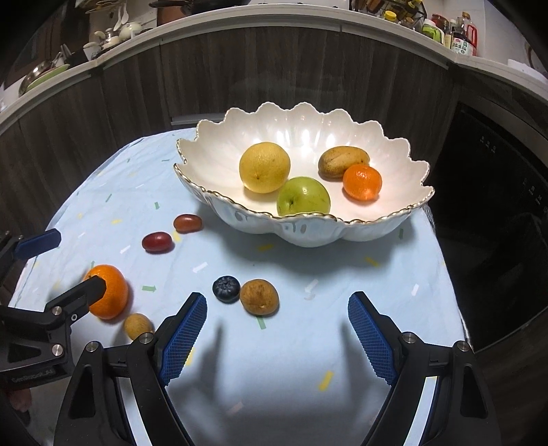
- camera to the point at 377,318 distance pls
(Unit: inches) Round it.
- Around 3 inches.
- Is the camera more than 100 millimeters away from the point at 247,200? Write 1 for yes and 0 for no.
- 1
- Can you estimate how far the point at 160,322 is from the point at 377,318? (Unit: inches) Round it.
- Approximately 6 inches.
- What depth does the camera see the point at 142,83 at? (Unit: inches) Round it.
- It's 21 inches away.
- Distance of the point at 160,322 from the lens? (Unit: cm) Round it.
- Around 14 centimeters.
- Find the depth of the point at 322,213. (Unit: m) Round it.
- Roughly 0.12 meters from the viewpoint.
